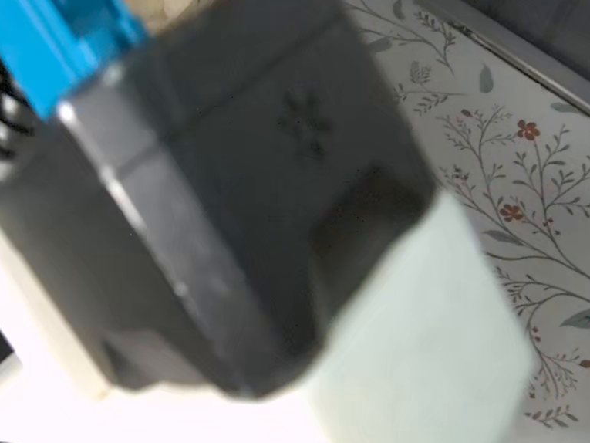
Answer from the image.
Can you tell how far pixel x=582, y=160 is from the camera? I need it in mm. 497 mm
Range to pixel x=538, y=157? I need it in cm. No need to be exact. 50 cm
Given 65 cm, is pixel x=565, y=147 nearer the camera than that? yep
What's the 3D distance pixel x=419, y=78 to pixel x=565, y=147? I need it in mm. 130 mm
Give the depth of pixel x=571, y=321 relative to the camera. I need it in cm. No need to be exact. 44 cm
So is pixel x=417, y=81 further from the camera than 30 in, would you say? nope
